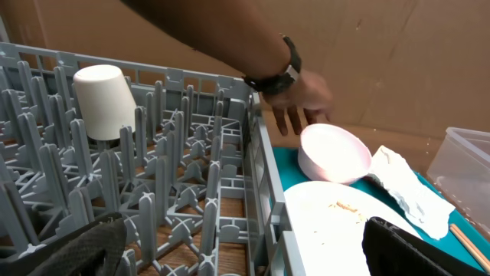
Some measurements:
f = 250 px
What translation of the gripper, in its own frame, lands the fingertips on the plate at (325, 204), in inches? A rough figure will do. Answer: Right 4 inches, down 6 inches, forward 7 inches.
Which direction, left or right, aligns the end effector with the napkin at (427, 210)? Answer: Right.
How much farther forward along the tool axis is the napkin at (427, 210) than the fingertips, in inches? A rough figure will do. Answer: 8 inches.
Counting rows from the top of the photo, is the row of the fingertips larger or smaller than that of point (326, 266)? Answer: Smaller.
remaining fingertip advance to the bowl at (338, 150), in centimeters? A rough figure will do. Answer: 26 centimeters.
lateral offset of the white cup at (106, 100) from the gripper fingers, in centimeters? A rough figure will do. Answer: Left 18 centimeters.
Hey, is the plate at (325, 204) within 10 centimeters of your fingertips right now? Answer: No.
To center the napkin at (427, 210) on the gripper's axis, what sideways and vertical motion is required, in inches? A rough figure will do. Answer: Right 10 inches, down 7 inches.
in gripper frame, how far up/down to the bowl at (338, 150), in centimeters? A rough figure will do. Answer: Down 11 centimeters.
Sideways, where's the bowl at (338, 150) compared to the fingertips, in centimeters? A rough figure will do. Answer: Right 14 centimeters.
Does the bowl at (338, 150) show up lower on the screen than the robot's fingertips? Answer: No.
